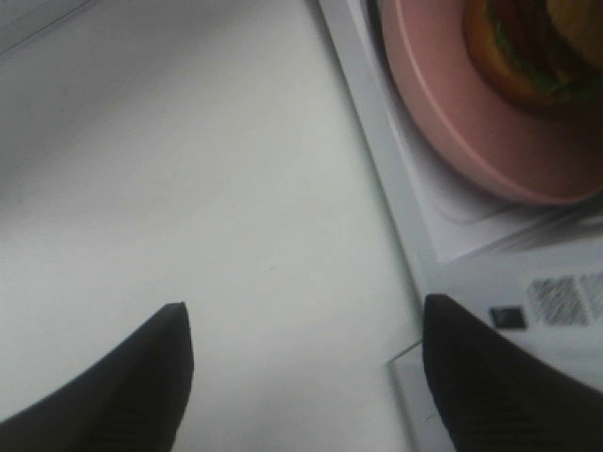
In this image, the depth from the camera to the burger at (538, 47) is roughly 11 inches.
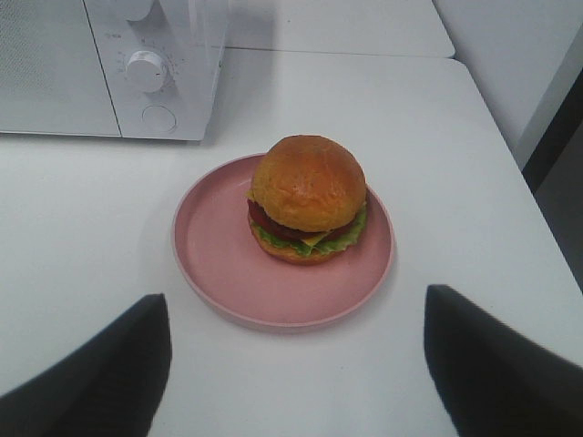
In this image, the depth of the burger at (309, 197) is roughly 15 inches.
